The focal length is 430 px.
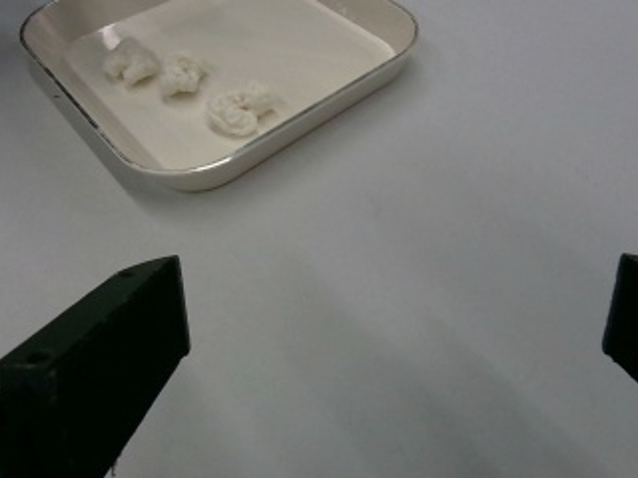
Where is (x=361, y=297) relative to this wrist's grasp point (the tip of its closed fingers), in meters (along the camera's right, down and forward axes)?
(-0.003, 0.013, 0.035)

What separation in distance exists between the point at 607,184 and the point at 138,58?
22.1 cm

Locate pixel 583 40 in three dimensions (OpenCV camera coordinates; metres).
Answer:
(0.143, -0.107, 0.221)

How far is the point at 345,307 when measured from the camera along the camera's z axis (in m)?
0.145

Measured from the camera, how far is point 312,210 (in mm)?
168

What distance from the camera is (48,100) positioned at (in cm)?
21.3

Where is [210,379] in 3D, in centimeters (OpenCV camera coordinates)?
(-3.3, 4.3, 13.4)

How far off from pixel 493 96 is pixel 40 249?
0.657 ft

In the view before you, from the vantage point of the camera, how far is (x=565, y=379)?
126 mm

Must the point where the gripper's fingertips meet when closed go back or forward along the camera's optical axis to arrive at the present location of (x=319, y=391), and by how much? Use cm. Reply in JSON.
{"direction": "forward", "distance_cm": 1.9}

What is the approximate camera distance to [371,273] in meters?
0.151

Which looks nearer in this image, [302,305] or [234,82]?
[302,305]

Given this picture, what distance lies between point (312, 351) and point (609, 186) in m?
0.136

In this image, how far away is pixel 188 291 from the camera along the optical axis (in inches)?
5.97

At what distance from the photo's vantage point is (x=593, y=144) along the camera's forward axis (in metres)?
0.180

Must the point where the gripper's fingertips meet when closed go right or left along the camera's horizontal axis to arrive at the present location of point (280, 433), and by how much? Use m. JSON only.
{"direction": "left", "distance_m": 0.029}

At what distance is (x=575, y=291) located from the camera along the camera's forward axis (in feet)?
0.467

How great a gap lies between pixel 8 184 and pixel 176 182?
0.247 feet

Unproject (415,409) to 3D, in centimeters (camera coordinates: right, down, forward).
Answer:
(2.9, 5.0, 12.5)

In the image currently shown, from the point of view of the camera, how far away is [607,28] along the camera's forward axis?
22.6 cm

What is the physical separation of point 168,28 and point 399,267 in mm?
187

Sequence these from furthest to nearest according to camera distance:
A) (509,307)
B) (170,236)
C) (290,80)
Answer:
(290,80) → (170,236) → (509,307)

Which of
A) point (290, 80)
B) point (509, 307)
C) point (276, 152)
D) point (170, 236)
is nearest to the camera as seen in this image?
point (509, 307)

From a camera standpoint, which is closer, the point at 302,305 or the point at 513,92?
the point at 302,305

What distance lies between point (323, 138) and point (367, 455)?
0.126 metres

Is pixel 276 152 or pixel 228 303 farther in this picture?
pixel 276 152

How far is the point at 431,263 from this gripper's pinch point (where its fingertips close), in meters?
0.046
